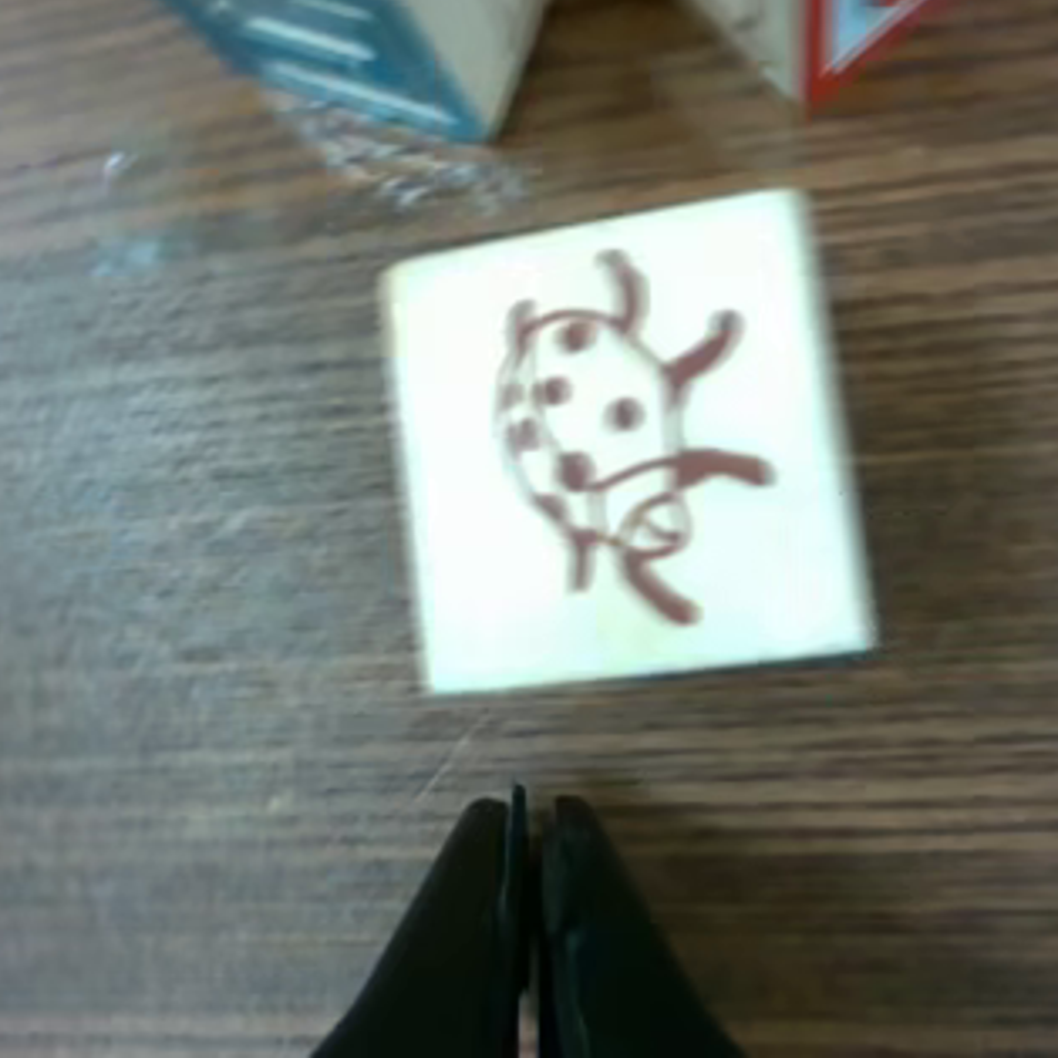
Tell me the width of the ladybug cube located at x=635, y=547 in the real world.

2.9 cm

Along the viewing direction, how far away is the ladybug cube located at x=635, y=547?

7.0 cm

